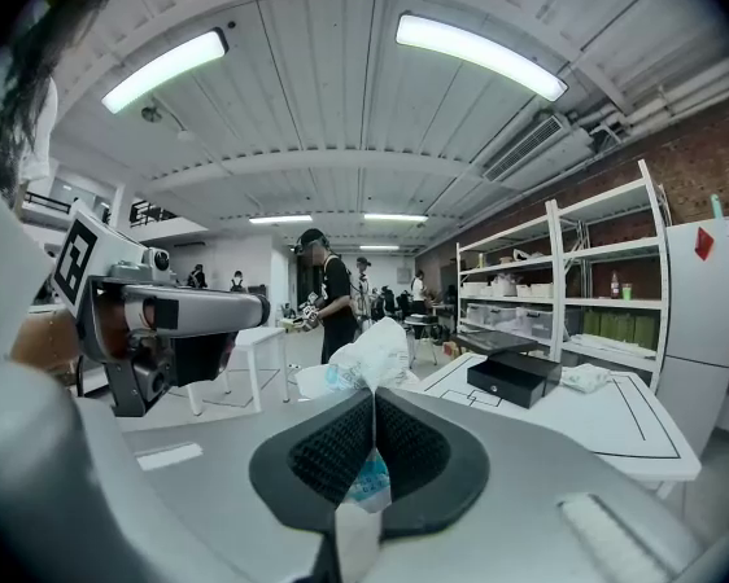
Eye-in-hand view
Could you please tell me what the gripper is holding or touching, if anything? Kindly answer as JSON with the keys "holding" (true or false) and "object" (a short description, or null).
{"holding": true, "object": "crumpled white, plastic-looking item with blue markings"}
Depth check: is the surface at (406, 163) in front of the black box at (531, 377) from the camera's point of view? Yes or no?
no
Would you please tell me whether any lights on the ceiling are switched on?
Yes, several ceiling lights are switched on.
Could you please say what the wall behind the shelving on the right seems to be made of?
The wall seems to be made of brick.
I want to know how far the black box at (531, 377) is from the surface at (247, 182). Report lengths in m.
roughly 3.9 meters
